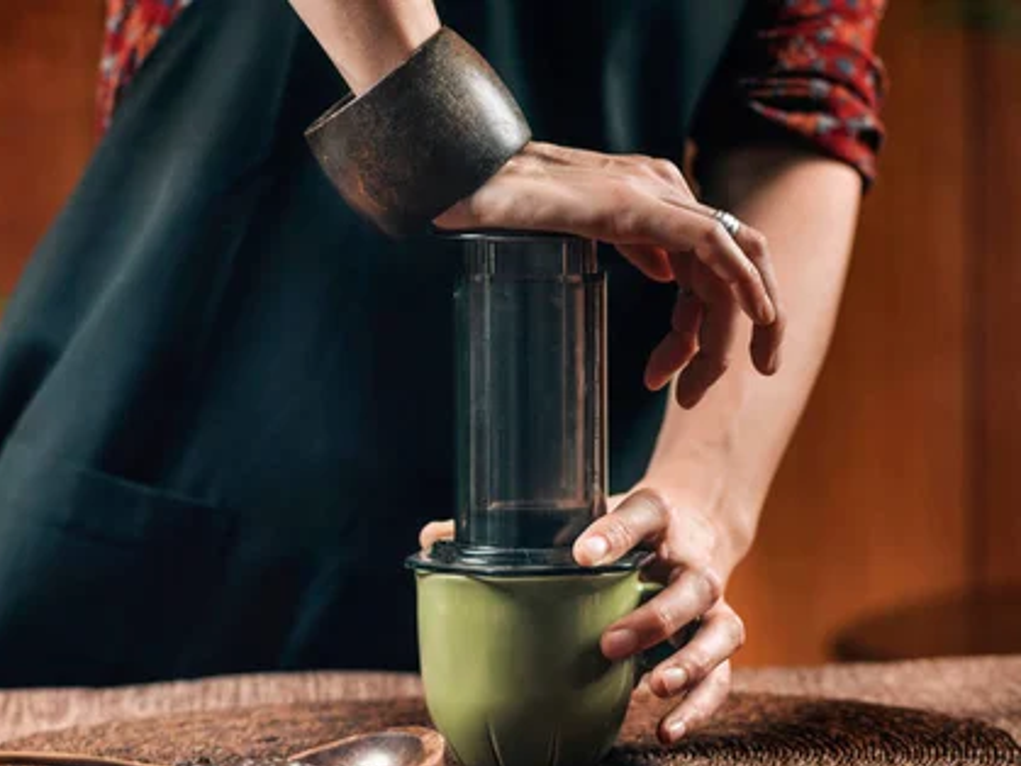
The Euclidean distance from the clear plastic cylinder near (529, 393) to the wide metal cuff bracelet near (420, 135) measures twelve centimetres.
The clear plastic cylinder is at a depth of one hundred twenty-nine centimetres.
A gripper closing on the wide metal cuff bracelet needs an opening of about eight centimetres.
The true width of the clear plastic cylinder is six centimetres.
